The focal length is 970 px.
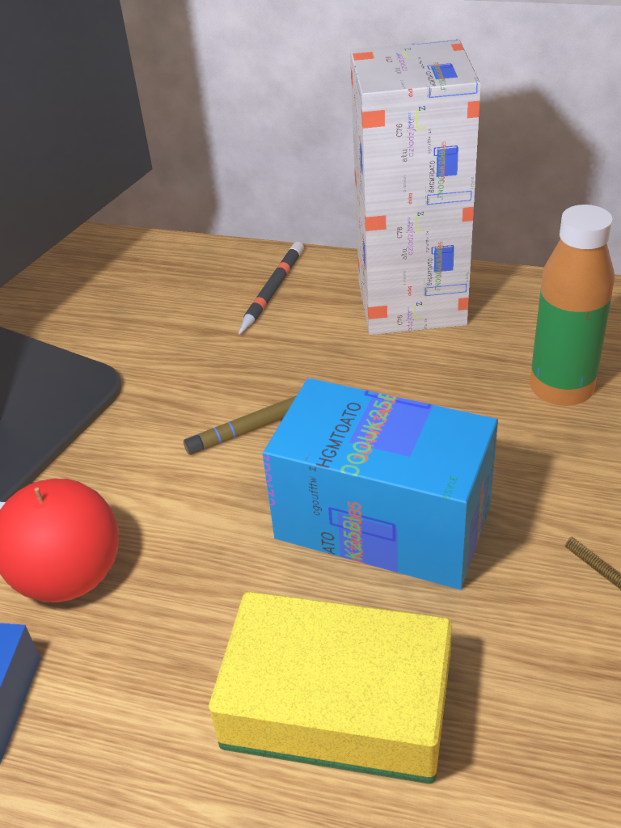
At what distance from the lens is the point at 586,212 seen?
601mm

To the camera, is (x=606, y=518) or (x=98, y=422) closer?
(x=606, y=518)

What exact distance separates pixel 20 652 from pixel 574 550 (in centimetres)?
31.9

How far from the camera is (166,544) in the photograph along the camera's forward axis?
60.6 centimetres

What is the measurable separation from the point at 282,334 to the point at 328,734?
1.174ft

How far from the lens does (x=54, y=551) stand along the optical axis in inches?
21.10

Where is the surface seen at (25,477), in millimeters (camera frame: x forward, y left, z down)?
(644, 188, 42)

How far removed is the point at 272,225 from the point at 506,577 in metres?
0.550

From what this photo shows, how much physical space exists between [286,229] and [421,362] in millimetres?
347

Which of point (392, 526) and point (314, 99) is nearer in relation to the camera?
point (392, 526)

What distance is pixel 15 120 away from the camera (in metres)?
0.650

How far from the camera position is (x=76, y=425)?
2.221 feet

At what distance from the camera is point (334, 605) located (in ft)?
1.691

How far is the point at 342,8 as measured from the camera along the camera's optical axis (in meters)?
0.837

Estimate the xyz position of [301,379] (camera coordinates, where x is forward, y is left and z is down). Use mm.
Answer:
(712, 7, -25)

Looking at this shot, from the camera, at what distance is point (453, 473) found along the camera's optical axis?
52.9 cm

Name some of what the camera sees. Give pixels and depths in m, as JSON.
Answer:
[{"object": "box", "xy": [414, 182], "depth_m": 0.657}, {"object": "marker", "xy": [237, 427], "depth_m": 0.665}]
